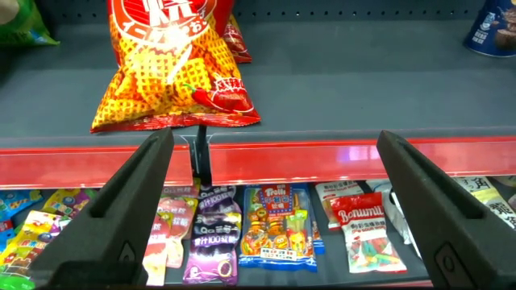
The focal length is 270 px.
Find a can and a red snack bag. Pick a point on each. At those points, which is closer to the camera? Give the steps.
Can: at (492, 35), depth ≈ 31.6 cm
Red snack bag: at (373, 256), depth ≈ 48.9 cm
Compare the depths: 31.6 < 48.9
Answer: can
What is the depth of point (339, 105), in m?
0.25
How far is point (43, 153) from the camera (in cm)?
21.4
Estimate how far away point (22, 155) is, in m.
0.21
